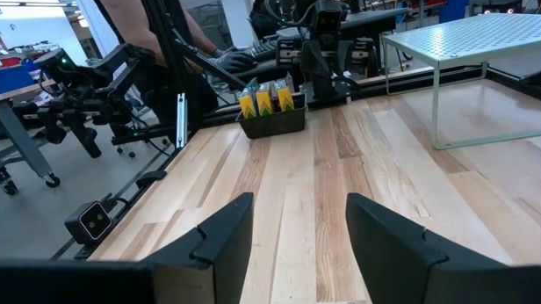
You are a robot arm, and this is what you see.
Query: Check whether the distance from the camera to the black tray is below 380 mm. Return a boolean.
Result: false
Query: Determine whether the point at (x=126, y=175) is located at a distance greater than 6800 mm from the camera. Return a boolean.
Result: false
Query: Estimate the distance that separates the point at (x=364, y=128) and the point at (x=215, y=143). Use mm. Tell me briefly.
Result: The 3D distance between the point at (x=364, y=128) and the point at (x=215, y=143) comes to 334 mm.
